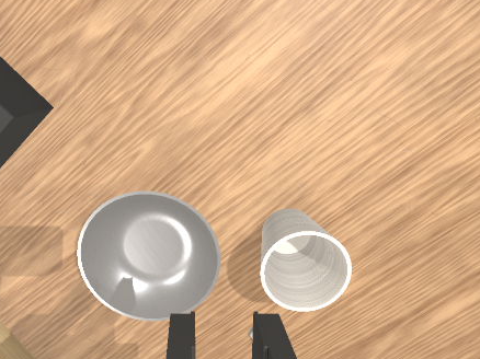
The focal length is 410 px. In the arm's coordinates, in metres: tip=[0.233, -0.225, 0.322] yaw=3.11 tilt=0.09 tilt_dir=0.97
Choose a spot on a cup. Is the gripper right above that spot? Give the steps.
Cup: at (301, 262)
Going straight down, the gripper lands at: (217, 160)
Offset right in the image ≈ 0.080 m
Offset up in the image ≈ -0.091 m
Image right, in the arm's axes = (cos(yaw), sin(yaw)) = (cos(3.11), sin(3.11)) = (-1.000, 0.032)
Image up, in the arm's axes = (-sin(yaw), cos(yaw)) = (-0.032, -1.000)
Move = offset right × image right + offset up × image up = 0.080 × (-1.000, 0.032) + (-0.091) × (-0.032, -1.000) = (-0.077, 0.094) m
New position = tip + move = (0.233, -0.225) + (-0.077, 0.094) = (0.156, -0.131) m
Distance to move = √((-0.077)² + 0.094²) = 0.122 m
Lined up (within 0.02 m)? 0.122 ≥ 0.02, so no
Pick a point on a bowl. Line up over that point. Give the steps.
Bowl: at (148, 255)
Going straight down, the gripper lands at: (217, 160)
Offset right in the image ≈ -0.066 m
Offset up in the image ≈ -0.095 m
Image right, in the arm's axes = (cos(yaw), sin(yaw)) = (cos(3.11), sin(3.11)) = (-1.000, 0.032)
Image up, in the arm's axes = (-sin(yaw), cos(yaw)) = (-0.032, -1.000)
Move = offset right × image right + offset up × image up = -0.066 × (-1.000, 0.032) + (-0.095) × (-0.032, -1.000) = (0.069, 0.093) m
New position = tip + move = (0.233, -0.225) + (0.069, 0.093) = (0.302, -0.132) m
Distance to move = √(0.069² + 0.093²) = 0.116 m
Lined up to begin with (within 0.02 m)? 0.116 ≥ 0.02, so no
